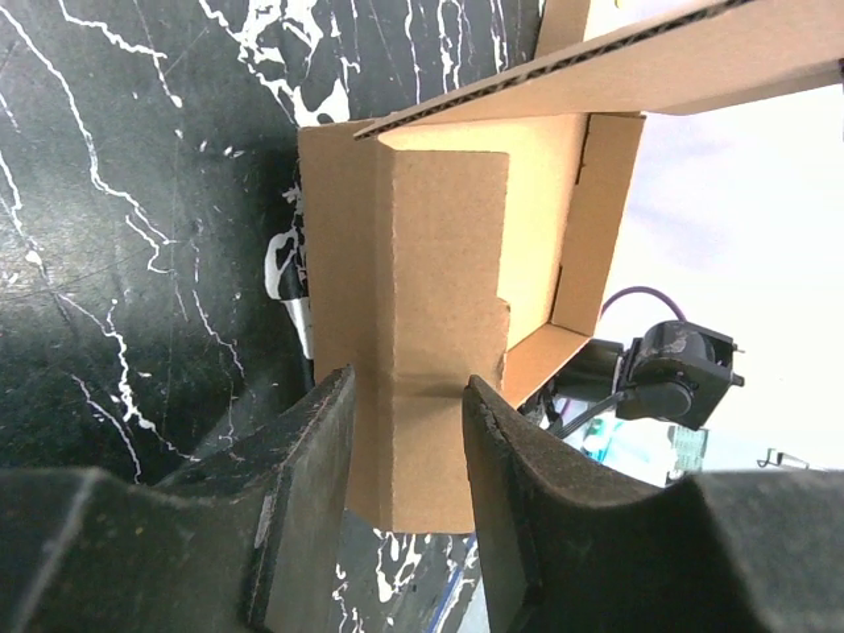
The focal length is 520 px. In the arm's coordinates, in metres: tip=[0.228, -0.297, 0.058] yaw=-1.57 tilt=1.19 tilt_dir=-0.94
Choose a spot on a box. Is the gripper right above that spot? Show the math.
Box: pixel (464, 211)
Spot straight below the gripper: (406, 385)
Offset right in the picture ~ 0.000 m
Offset up in the picture ~ 0.050 m
Picture right, in the arm's axes = (cos(yaw), sin(yaw)) = (cos(-1.57), sin(-1.57)) = (0.001, -1.000)
Picture up, in the arm's axes = (-sin(yaw), cos(yaw)) = (1.000, 0.001)
Move = offset right * picture right + offset up * picture up = 0.000 * (0.001, -1.000) + 0.050 * (1.000, 0.001) = (0.050, 0.000) m
Target = tip + move = (0.228, -0.297) + (0.050, 0.000) = (0.278, -0.297) m
Distance to move = sqrt(0.050**2 + 0.000**2) = 0.050 m
Lined up (within 0.02 m)? 0.050 >= 0.02, so no
